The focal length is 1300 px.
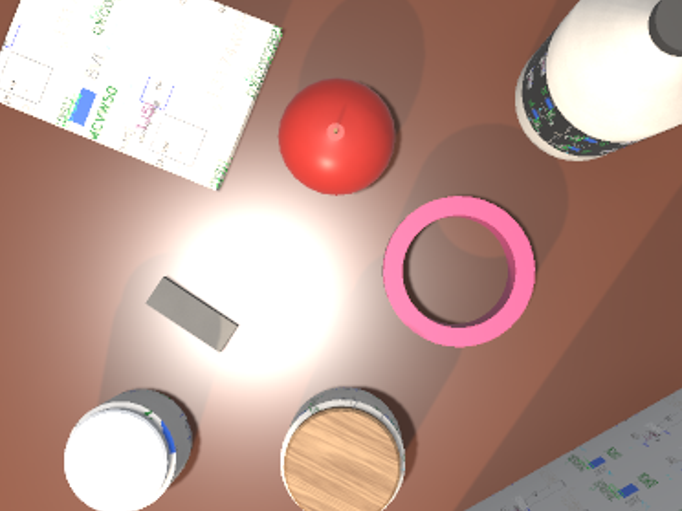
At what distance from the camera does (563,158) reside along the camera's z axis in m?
0.914

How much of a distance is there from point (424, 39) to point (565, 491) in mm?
329

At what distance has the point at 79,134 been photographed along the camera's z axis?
0.908 m

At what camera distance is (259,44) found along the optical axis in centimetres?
90.4

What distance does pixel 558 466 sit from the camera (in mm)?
896

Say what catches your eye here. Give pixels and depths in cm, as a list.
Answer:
- jar (127, 451): 82.2 cm
- bottle (627, 63): 65.0 cm
- book (132, 63): 90.6 cm

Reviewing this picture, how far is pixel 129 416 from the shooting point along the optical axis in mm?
822

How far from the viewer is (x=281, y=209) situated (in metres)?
0.924

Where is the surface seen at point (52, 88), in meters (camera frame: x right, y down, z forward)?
(-0.203, -0.117, 0.907)

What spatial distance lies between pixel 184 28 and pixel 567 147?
0.277 metres

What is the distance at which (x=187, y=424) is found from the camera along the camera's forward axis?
0.914 m

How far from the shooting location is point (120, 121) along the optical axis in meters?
0.906

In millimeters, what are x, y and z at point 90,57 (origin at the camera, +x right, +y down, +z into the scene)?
(-176, -139, 906)
